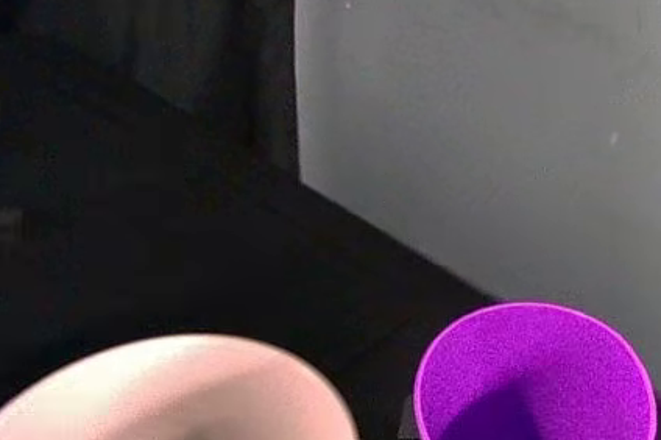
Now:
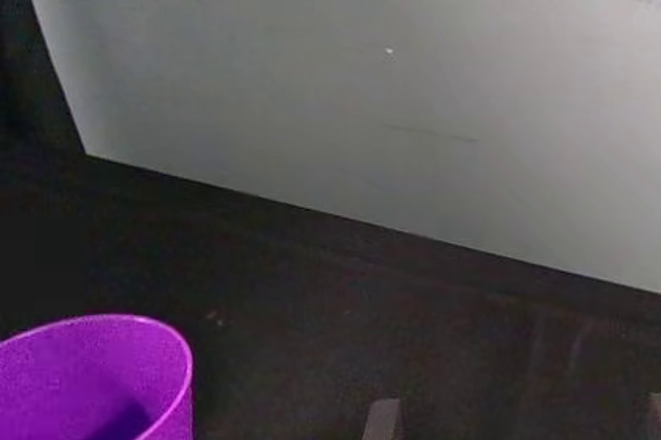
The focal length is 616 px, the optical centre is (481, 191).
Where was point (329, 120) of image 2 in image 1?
[530, 183]
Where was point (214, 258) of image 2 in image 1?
hidden
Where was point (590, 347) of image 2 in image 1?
out of view
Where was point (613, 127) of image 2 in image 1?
out of view
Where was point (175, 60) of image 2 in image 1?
[398, 88]
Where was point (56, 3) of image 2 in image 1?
[305, 11]
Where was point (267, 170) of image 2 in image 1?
[454, 209]
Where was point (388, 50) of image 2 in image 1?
[611, 137]
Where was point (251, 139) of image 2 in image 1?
[448, 177]
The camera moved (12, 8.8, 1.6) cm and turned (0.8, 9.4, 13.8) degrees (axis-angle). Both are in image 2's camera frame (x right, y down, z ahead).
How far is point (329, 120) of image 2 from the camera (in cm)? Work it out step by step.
Same point in image 1: (530, 183)
Lens distortion: small
Corrected for the turn = (530, 183) rotated by (-0.8, -9.4, -13.8) degrees = (427, 192)
Parallax in x = 427 - 329 = 98 px
Pixels from centre = 427 - 481 = -54 px
Depth = (focal length * move right - pixels from centre * move ahead) / parallax = (616 * 12 - (-54) * 1.6) / 98 = (7392 - (-86.4)) / 98 = 7478.4 / 98 = 76.3 cm
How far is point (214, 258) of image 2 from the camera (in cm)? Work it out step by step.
Same point in image 1: hidden, so can't triangulate
Depth: about 36.9 cm
